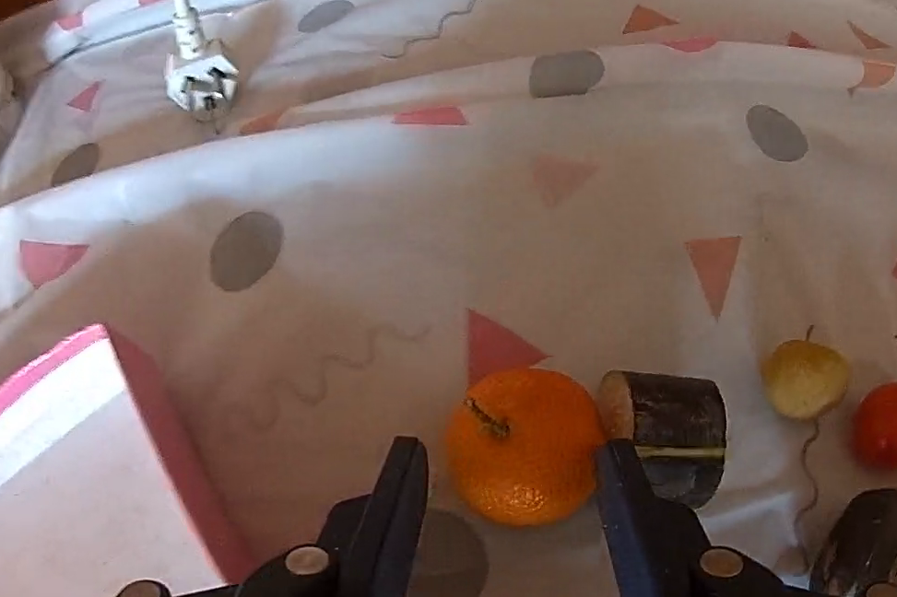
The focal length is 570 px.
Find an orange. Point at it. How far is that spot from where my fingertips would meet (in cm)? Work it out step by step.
Where the fingertips would meet: pixel (505, 453), depth ~ 13.1 cm
Orange: pixel (524, 434), depth ~ 12.6 cm
Forward = object depth - fingertip depth = 12.6 - 13.1 = -0.5 cm
Right of the fingertips ~ 0.4 cm
Down from the fingertips ~ -0.6 cm
Total distance = sqrt(forward**2 + right**2 + down**2) = sqrt((-0.5)**2 + 0.4**2 + (-0.6)**2) = 0.9 cm
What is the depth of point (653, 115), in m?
0.22
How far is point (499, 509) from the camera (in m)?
0.13
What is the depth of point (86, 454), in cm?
13.9
